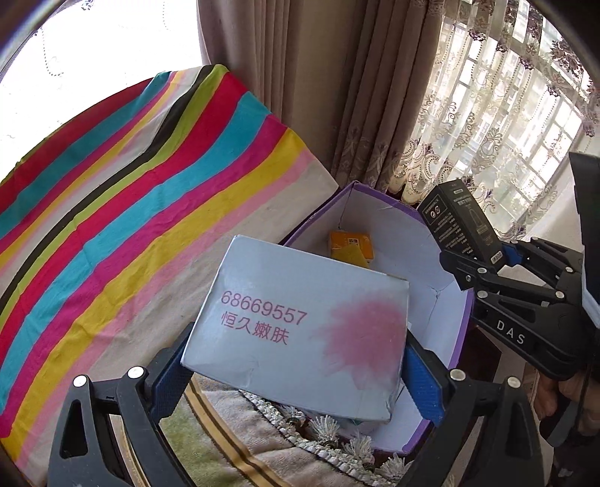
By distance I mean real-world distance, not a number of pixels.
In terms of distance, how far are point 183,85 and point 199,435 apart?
1.928ft

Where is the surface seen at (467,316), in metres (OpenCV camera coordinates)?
(0.223, 0.075, 0.235)

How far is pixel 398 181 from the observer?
105.0cm

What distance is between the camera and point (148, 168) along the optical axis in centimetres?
35.1

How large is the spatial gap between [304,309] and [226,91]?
0.422 meters

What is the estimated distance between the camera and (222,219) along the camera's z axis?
0.287 m

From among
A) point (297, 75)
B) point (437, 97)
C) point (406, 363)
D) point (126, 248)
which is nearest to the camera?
point (406, 363)

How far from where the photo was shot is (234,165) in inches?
13.80

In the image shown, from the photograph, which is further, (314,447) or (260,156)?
(260,156)

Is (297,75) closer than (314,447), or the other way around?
(314,447)

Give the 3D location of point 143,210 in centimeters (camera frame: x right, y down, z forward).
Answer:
(-23.1, -7.3, 28.8)

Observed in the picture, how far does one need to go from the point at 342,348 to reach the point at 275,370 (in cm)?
2.7

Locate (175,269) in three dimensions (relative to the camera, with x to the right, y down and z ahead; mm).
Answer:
(-140, 12, 242)

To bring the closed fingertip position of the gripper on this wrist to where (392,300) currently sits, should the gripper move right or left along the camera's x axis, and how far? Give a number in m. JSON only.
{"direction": "right", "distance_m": 0.042}

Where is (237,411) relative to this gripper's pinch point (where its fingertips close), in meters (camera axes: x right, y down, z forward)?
(-0.042, 0.074, 0.005)

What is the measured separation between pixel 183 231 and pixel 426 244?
14.43 inches

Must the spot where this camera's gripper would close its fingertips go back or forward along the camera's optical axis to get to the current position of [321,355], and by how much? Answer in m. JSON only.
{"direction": "back", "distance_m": 0.049}

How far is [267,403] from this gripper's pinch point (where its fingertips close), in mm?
84

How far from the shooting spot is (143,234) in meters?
0.264

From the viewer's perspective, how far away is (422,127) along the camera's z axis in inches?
30.45

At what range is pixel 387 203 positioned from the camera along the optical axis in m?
0.336

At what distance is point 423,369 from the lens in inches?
2.82

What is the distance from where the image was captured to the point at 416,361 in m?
0.078

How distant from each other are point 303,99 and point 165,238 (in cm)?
69.2

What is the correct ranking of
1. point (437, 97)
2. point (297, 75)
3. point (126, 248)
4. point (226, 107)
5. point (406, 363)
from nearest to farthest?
point (406, 363) < point (126, 248) < point (226, 107) < point (297, 75) < point (437, 97)

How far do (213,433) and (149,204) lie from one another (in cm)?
31.9
